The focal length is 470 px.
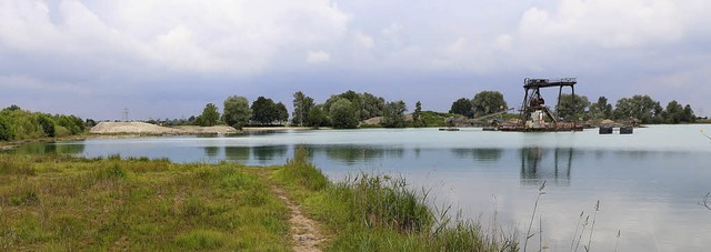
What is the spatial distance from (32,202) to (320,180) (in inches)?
376

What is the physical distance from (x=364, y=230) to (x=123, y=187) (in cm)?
968

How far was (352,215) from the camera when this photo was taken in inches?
495

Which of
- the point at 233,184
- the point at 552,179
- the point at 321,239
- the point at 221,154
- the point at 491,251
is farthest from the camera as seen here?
the point at 221,154

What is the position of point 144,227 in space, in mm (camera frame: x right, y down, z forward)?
(-4585, 2202, 10328)

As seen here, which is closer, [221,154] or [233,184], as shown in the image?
[233,184]

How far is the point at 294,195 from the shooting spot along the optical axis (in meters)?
16.4

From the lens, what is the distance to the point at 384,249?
9008 mm

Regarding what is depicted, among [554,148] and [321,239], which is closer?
[321,239]

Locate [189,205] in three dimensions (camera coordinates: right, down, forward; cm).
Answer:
(-442, 213, 1262)

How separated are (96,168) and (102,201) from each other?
9.86 metres

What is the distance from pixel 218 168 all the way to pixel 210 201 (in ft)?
29.7

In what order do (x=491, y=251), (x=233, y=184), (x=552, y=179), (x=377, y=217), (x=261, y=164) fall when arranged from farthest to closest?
(x=261, y=164) > (x=552, y=179) > (x=233, y=184) > (x=377, y=217) > (x=491, y=251)

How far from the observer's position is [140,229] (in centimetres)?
1020

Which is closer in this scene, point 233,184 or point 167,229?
point 167,229

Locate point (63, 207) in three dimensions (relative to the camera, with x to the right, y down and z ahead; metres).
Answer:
(-7.79, 2.17, 12.67)

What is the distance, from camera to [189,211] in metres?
12.3

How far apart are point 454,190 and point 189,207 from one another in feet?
42.8

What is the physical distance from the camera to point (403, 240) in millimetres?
9672

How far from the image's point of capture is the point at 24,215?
11.2 meters

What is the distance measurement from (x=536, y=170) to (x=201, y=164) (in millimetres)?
21233

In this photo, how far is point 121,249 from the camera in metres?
8.98

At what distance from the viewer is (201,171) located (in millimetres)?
21141
